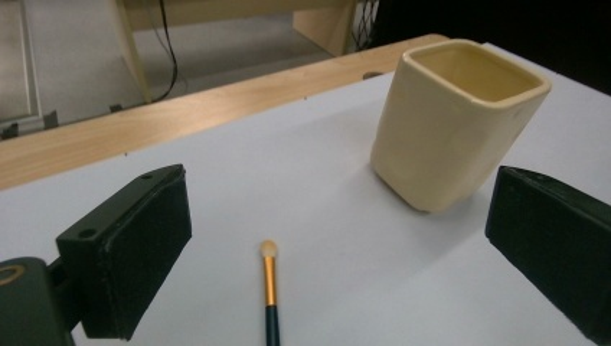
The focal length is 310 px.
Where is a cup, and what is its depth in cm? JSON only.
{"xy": [466, 97], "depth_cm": 18.8}
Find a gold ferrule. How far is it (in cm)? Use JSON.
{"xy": [268, 260], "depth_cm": 21.7}
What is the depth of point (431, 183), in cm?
23.6
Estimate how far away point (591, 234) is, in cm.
6.6
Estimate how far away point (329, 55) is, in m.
2.068
